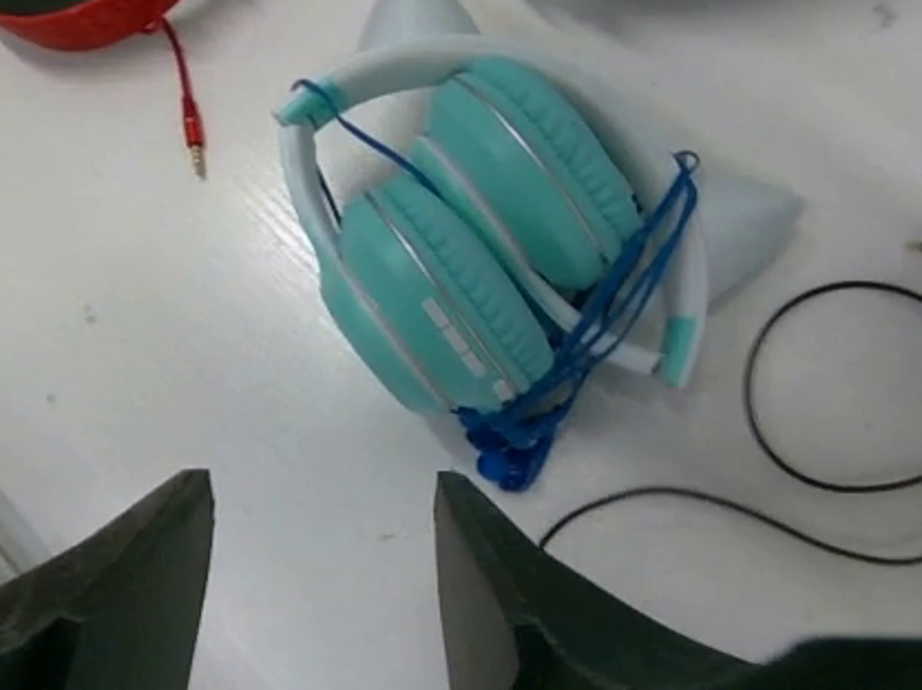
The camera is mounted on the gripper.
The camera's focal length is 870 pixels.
1. If you guide a person sharing the camera's view toward the red-and-black headphones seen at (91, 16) by clock directions, with 12 straight ahead, is it closer to 9 o'clock or 3 o'clock?
9 o'clock
2. Which side of the earcup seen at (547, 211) needs a block so the red-and-black headphones can't slide sideways into it, left or right, from the camera's view?
Left
3. If you read the image row by row starting at the top edge, which of the earcup or the red-and-black headphones comes up first?
The red-and-black headphones
4. Working up from the photo's lower edge, would the red-and-black headphones be met later than the earcup?
Yes
